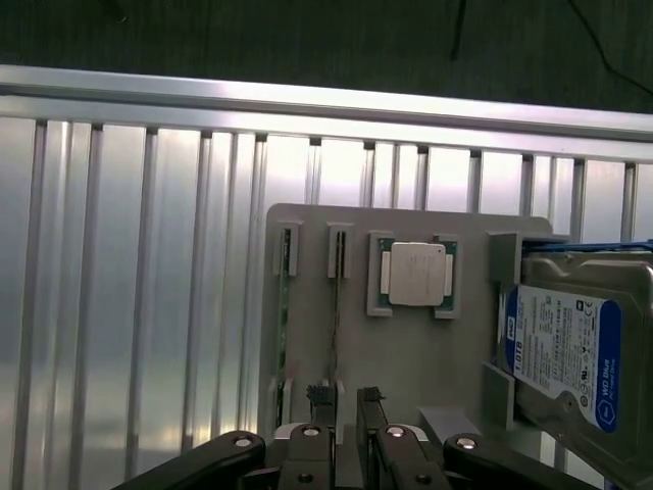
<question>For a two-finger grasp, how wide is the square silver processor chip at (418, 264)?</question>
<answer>37mm</answer>
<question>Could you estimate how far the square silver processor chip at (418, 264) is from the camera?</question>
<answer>274mm</answer>
